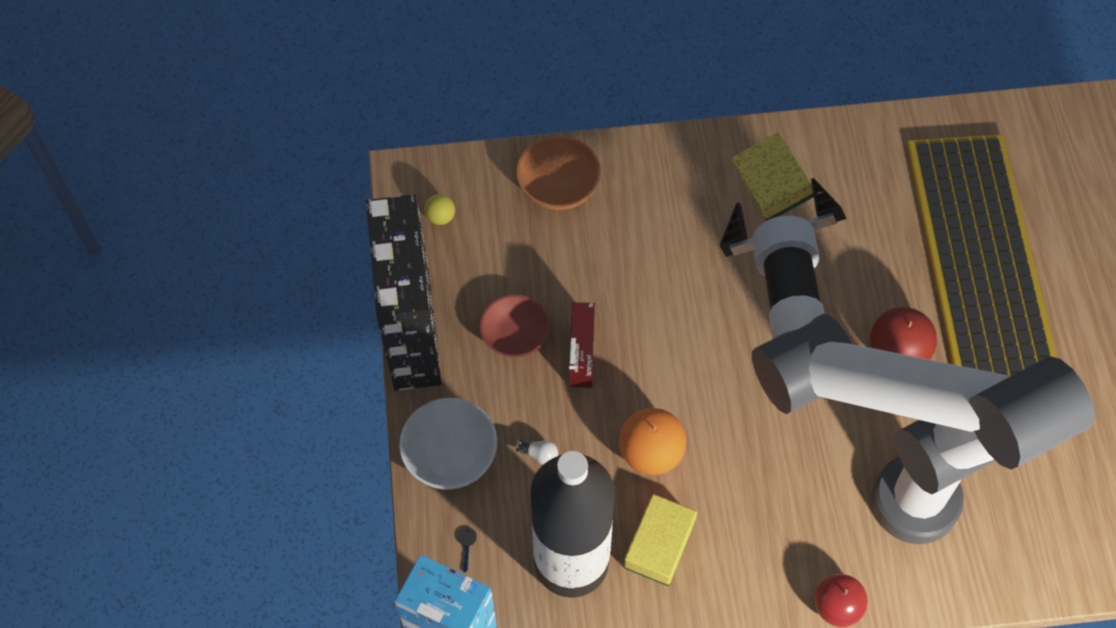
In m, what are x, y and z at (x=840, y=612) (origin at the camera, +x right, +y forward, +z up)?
(0.318, 1.747, -0.336)

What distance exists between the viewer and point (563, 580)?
1750 mm

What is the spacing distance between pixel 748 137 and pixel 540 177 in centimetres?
28.9

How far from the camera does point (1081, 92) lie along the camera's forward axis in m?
2.124

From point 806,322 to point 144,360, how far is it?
1638 millimetres

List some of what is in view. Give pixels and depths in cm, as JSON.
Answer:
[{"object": "bowl", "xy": [515, 326], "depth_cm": 196.1}, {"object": "key", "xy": [466, 543], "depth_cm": 183.3}]

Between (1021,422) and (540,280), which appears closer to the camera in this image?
(1021,422)

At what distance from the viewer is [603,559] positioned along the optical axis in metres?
1.734

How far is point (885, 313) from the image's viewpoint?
190.8 cm

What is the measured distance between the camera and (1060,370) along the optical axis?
1.462 meters

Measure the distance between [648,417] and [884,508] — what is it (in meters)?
0.296

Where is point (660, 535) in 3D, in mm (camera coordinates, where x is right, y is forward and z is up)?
(119, 1803, -257)

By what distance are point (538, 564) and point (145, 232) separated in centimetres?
157.1

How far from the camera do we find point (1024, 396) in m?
1.448

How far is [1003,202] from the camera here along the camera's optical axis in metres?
2.025

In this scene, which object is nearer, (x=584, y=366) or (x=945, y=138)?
(x=584, y=366)

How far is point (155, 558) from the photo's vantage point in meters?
2.748

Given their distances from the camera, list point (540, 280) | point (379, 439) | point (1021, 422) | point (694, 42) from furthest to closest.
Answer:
point (694, 42), point (379, 439), point (540, 280), point (1021, 422)
